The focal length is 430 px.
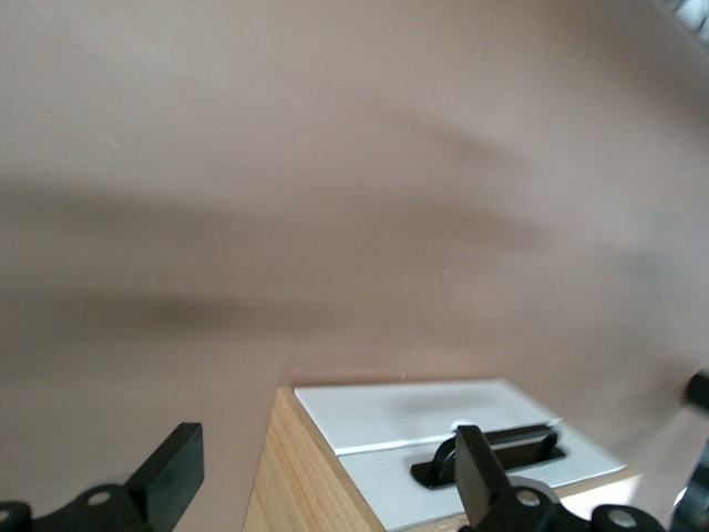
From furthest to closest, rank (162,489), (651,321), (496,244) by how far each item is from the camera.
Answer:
(651,321), (496,244), (162,489)

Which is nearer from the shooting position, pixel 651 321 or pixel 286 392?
pixel 286 392

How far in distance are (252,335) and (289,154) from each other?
139mm

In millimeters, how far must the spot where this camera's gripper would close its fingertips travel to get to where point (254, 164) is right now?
197

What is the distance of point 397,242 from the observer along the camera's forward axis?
380 millimetres

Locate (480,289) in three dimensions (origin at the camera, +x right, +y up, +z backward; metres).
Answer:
(0.135, -0.021, -0.472)

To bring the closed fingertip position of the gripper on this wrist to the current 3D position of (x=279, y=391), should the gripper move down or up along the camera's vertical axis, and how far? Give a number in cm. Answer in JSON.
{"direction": "down", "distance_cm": 3.9}

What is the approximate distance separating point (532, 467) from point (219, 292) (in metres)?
0.319

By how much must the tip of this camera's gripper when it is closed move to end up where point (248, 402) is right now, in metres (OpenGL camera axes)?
(-0.079, -0.045, -0.185)

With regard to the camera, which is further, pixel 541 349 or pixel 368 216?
pixel 541 349

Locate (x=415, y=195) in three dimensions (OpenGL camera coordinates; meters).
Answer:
(0.051, 0.066, -0.376)

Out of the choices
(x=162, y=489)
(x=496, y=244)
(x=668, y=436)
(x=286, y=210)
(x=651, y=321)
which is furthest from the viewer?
(x=668, y=436)

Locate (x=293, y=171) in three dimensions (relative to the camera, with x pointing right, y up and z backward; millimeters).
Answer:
(-47, 72, -309)

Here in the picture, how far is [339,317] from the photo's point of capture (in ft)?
1.220

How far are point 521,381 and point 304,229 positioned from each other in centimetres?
41.1

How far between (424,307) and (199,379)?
0.219 m

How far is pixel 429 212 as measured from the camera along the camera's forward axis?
0.391 m

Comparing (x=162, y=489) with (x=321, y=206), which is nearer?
(x=162, y=489)

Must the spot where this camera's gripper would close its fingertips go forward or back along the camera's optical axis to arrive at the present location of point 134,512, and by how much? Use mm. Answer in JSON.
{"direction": "back", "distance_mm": 66}

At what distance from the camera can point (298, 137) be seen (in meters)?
0.304

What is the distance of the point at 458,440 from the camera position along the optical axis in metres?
0.142

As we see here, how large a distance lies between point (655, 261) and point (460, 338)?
40.2 cm

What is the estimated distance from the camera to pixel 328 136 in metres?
0.316

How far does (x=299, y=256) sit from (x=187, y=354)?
108mm

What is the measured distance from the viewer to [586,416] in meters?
0.722

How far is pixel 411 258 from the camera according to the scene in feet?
1.300

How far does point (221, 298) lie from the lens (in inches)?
12.16
